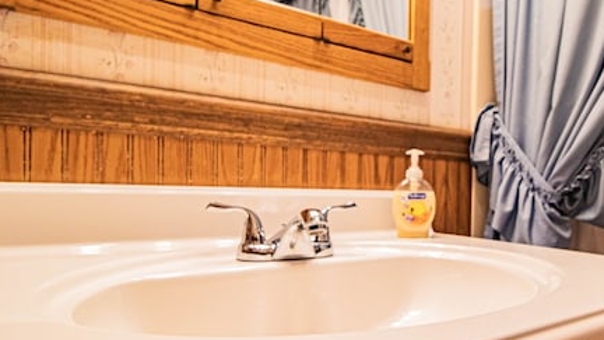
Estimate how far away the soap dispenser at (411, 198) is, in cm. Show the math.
Edges: (413, 148), (413, 238)
Real size ≈ 16.6 cm
Size in the image = 238 − 148 = 90 px
Focal length ≈ 450 px
Distance = focal length × real size / size in the image = 450 × 16.6 / 90 = 83.0 cm
